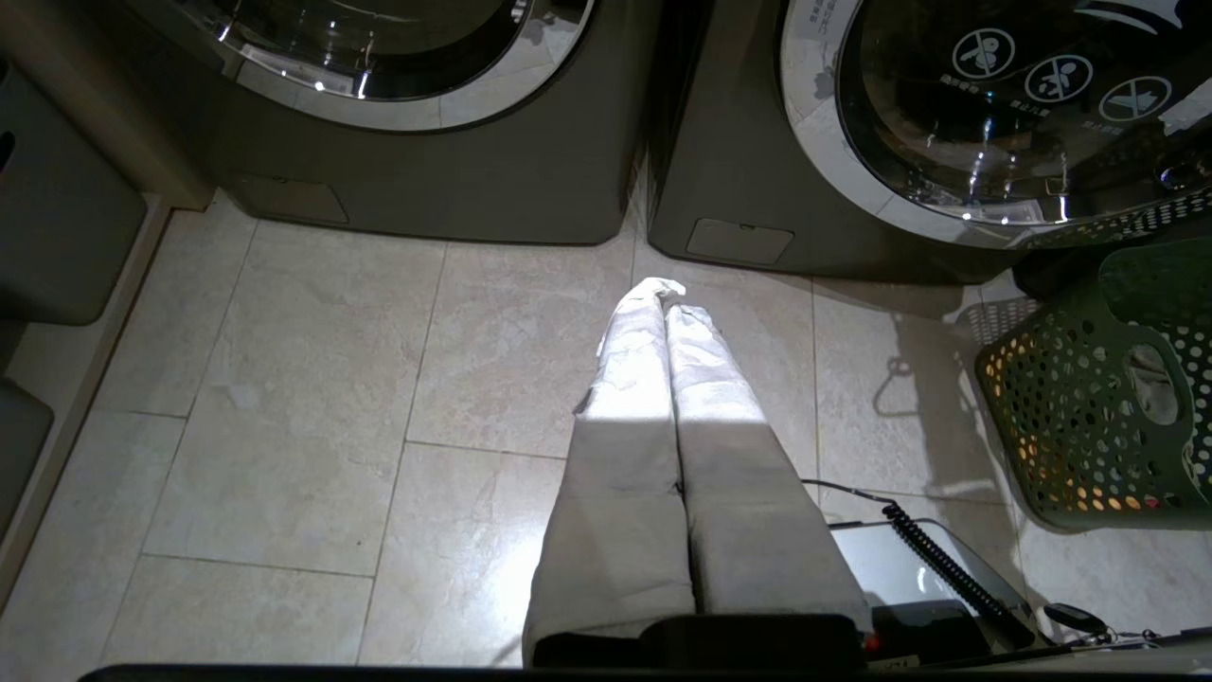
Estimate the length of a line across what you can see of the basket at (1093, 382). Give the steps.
Real span ≈ 38.5 cm
Edges: (1093, 269), (1093, 528)
Span in pixels = 528 − 269 = 259 px
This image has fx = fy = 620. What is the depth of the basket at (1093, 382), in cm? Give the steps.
Distance = focal length × real span / span in pixels = 620 × 38.5 / 259 = 92.2 cm
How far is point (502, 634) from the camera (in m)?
0.906
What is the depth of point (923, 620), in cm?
70.8
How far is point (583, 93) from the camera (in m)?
0.792
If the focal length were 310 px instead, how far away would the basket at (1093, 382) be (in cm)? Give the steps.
Distance = focal length × real span / span in pixels = 310 × 38.5 / 259 = 46.1 cm
